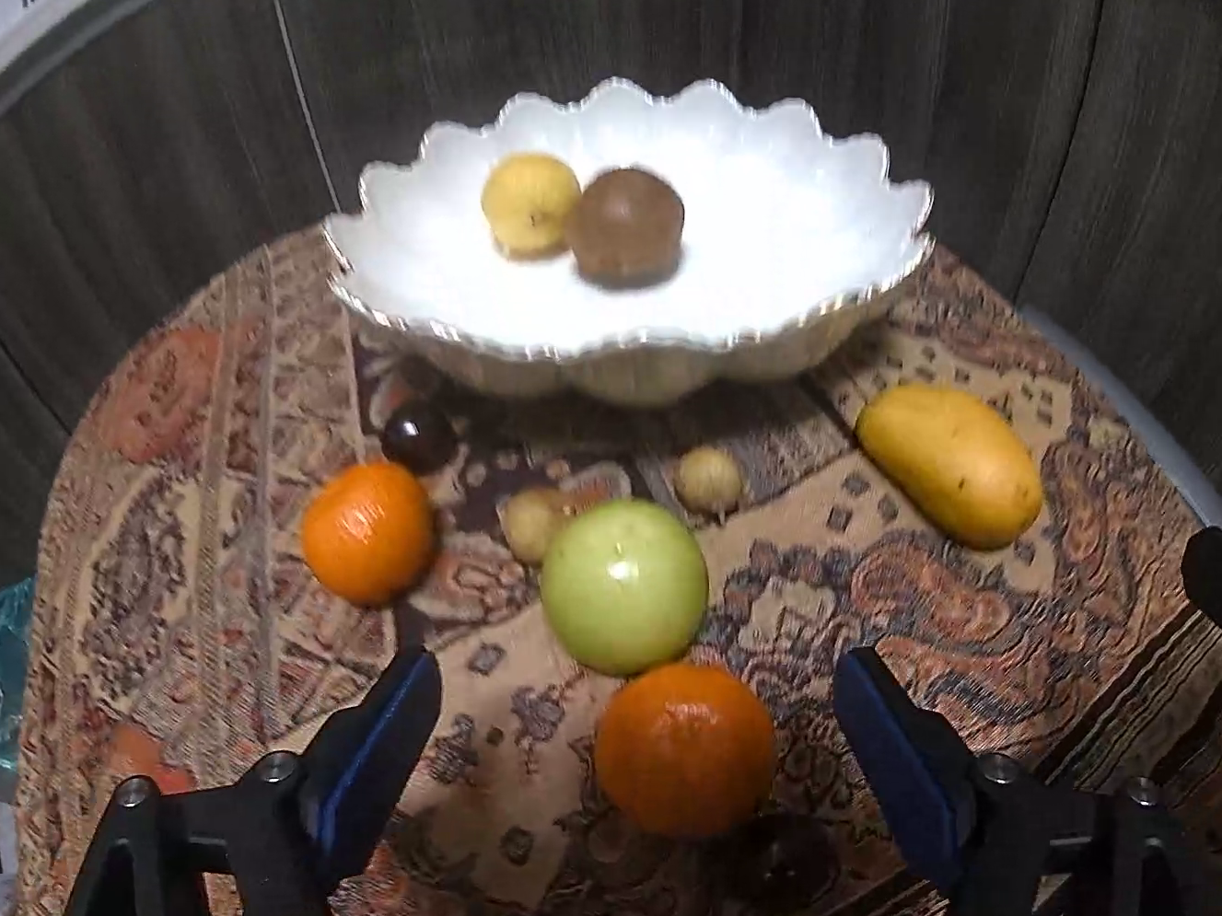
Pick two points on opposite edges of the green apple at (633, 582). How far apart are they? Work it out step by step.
Actual size ≈ 4.5 cm
Endpoints: (546, 617), (702, 556)
Apparent size = √((702 − 546)² + (617 − 556)²) = 168 px
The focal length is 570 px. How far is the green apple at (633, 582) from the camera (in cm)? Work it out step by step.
Depth = focal length × actual size / apparent size = 570 × 4.5 / 168 = 15.3 cm
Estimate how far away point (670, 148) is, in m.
0.31
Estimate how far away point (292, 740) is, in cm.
14.9
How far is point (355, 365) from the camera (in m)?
0.25
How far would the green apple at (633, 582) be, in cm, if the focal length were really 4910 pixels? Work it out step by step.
Depth = focal length × actual size / apparent size = 4910 × 4.5 / 168 = 131.5 cm
